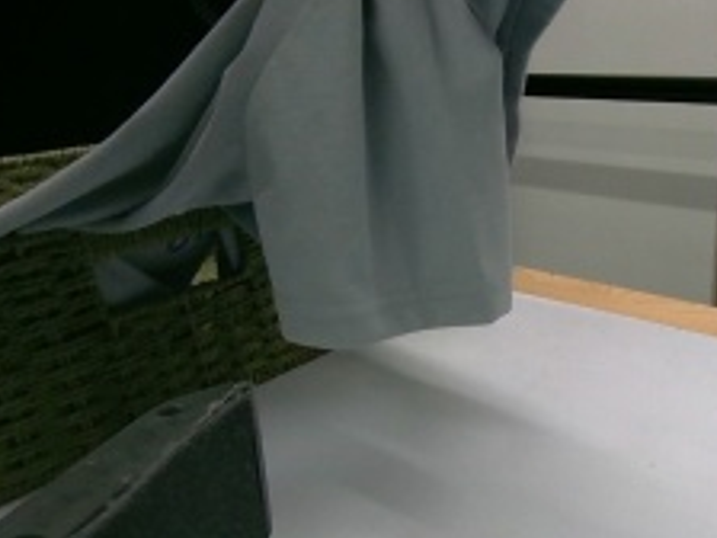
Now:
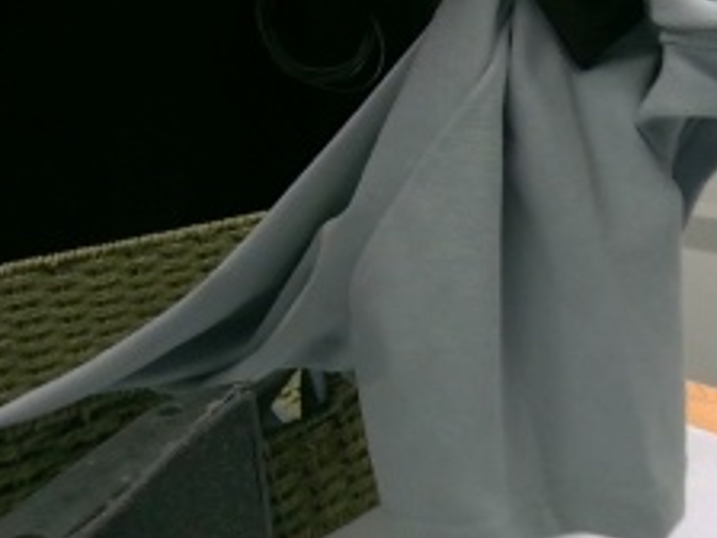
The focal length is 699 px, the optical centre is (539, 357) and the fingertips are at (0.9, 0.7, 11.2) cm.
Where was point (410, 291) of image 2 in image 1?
[290, 118]
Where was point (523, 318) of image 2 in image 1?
[386, 155]
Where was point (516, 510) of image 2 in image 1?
[383, 304]
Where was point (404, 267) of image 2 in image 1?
[286, 99]
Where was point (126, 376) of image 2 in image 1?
[52, 211]
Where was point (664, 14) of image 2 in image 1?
out of view
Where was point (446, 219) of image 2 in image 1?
[317, 63]
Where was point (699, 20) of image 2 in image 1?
out of view
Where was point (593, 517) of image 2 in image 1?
[444, 311]
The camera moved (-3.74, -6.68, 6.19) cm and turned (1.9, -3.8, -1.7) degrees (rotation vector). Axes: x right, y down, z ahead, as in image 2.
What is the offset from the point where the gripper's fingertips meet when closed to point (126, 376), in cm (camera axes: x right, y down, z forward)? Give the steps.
Match in image 1: (52, 211)
Lens distortion: small
Without the rotation = (52, 211) rotated by (-1.9, 3.8, 1.7) degrees = (125, 228)
Shift in y = 228 - 376 = -148 px
Pixels from centre = 228 - 357 = -129 px
Depth = (focal length * move down - pixels from centre * move ahead) / shift = (699 * (-6.68) - (-129) * 6.19) / (-148) = (-4669.32 - (-798.51)) / (-148) = -3870.81 / (-148) = 26.2 cm
Right of the camera: about -15.7 cm
Down from the camera: about 0.7 cm
Offset = (right, down, depth) - fingertips = (-15.7, 0.7, 26.2) - (0.9, 0.7, 11.2) = (-16.6, 0.0, 15.0) cm
Would closing now pinch that exact spot? no
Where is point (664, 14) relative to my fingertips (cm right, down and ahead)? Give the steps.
Match in image 1: out of view, so can't triangulate
Depth: about 16.0 cm
Right of the camera = (x - centre x) * depth / focal length = (664 - 539) * 16.0 / 699 = 2.9 cm
Down from the camera = (y - centre y) * depth / focal length = (14 - 357) * 16.0 / 699 = -7.9 cm
Offset = (right, down, depth) - fingertips = (2.9, -7.9, 16.0) - (0.9, 0.7, 11.2) = (2.0, -8.6, 4.8) cm
Would closing now pinch that exact spot? no
